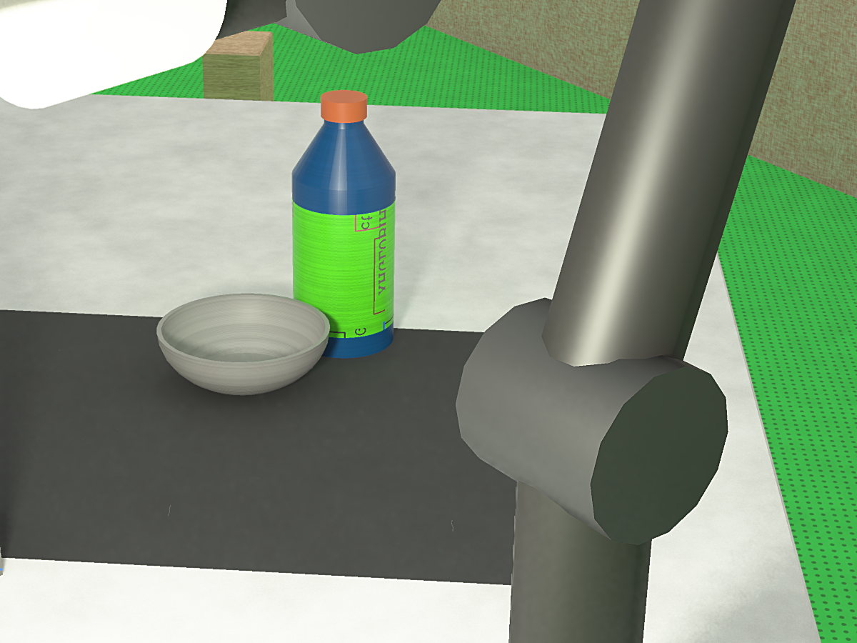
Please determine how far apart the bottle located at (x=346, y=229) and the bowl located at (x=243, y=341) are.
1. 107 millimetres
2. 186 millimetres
1.
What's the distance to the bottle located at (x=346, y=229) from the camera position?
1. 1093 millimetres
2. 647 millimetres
1.
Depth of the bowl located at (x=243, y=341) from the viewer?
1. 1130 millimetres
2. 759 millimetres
1.
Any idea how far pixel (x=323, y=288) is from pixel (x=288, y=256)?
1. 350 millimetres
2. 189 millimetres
2.
